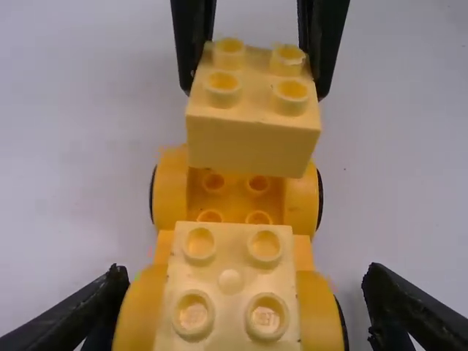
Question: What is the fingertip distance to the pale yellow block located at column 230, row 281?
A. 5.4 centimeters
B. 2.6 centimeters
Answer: B

